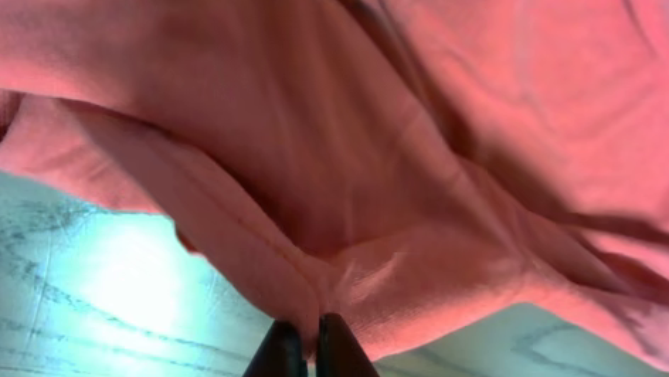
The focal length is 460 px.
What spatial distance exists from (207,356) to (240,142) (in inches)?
5.04

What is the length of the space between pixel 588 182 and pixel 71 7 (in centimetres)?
26.9

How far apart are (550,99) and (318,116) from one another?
12.8cm

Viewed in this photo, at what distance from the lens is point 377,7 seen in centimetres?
19.6

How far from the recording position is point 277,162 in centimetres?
18.0

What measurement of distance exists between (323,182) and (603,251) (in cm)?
19.9

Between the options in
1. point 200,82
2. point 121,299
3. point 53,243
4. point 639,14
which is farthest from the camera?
point 639,14

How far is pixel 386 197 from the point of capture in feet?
0.672

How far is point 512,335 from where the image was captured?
12.11 inches

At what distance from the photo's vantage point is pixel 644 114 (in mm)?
261

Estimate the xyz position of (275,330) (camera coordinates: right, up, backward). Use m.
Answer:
(-0.011, -0.026, -0.084)

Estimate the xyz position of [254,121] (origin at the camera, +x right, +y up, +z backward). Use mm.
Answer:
(-31, 26, -174)

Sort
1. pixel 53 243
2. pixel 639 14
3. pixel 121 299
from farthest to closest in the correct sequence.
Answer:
pixel 639 14
pixel 121 299
pixel 53 243

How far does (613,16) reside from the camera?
0.761ft

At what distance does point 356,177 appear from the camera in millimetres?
198

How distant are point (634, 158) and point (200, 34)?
0.250 m

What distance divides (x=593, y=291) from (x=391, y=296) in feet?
0.528

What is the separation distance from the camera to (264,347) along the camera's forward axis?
77mm

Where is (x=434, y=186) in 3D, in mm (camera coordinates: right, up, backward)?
(45, 1, -214)

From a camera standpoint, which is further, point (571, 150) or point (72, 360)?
point (571, 150)

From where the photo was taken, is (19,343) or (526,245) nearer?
(19,343)

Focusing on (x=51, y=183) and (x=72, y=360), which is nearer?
(x=51, y=183)

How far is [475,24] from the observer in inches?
8.21
